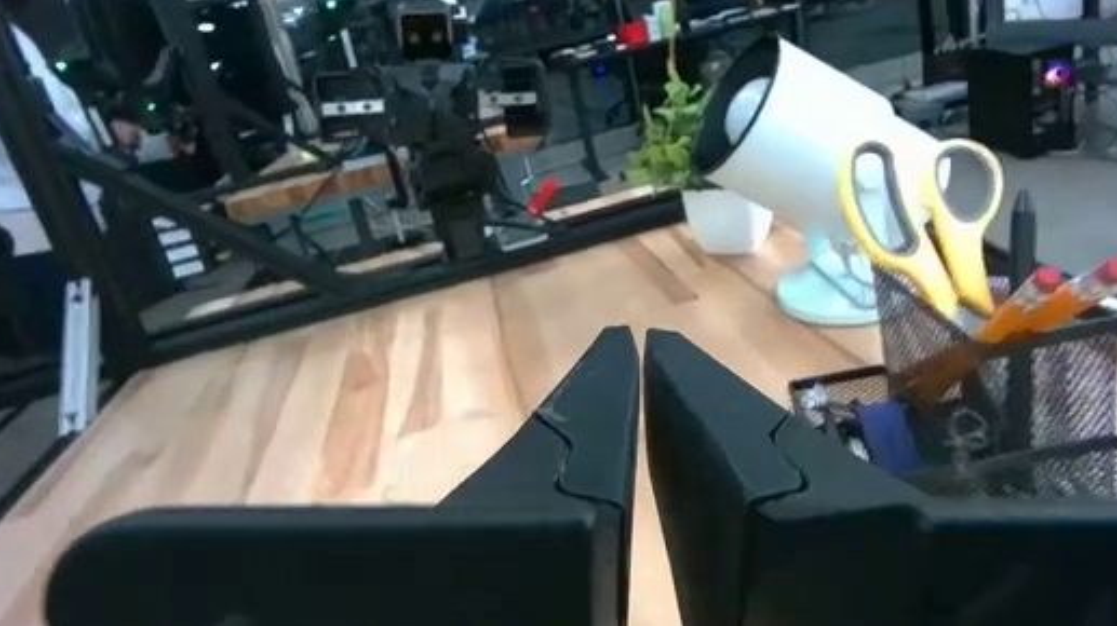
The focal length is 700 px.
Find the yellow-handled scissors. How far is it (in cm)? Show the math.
Pixel: (945, 270)
Opposite edges: (852, 229), (986, 229)
Span in the image = 986 − 852 = 134 px
Real span ≈ 6.1 cm
Depth = focal length × real span ÷ span in the image = 700 × 6.1 ÷ 134 = 31.9 cm
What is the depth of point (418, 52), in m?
0.590
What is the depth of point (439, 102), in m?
0.549
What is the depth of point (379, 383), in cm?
56.5
